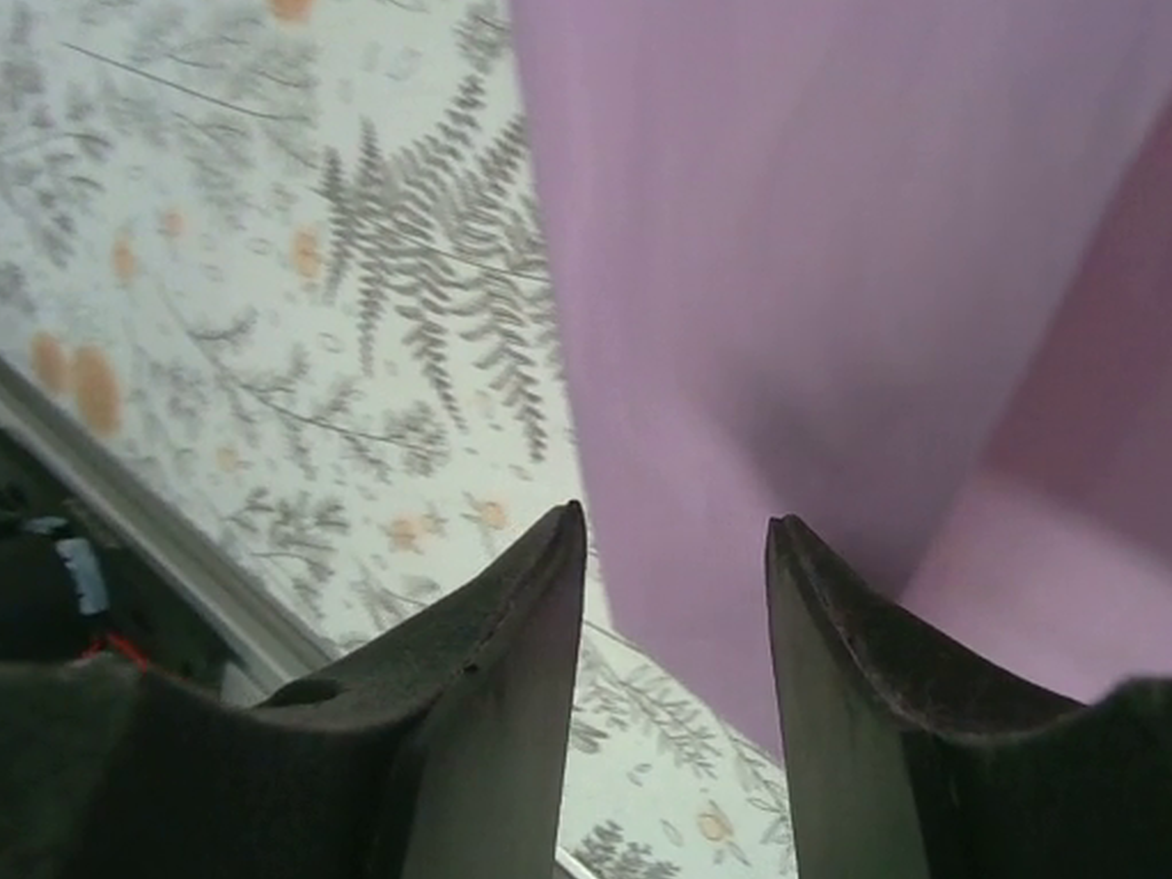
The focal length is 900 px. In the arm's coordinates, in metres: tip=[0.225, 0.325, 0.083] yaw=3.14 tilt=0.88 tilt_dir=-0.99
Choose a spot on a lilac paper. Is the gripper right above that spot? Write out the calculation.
Lilac paper: pixel (845, 109)
Spot straight below the gripper: (840, 461)
Error right in the picture ≈ 0.000 m
Error up in the picture ≈ 0.076 m
Picture right, in the arm's axes = (cos(yaw), sin(yaw)) = (cos(3.14), sin(3.14)) = (-1.000, 0.002)
Picture up, in the arm's axes = (-sin(yaw), cos(yaw)) = (-0.002, -1.000)
Move = error right × picture right + error up × picture up = 0.000 × (-1.000, 0.002) + 0.076 × (-0.002, -1.000) = (0.000, -0.076) m
New position = tip + move = (0.225, 0.325) + (0.000, -0.076) = (0.225, 0.249) m
Length of the move = √(0.000² + (-0.076)²) = 0.076 m
Lined up (within 0.02 m)? 0.076 ≥ 0.02, so no
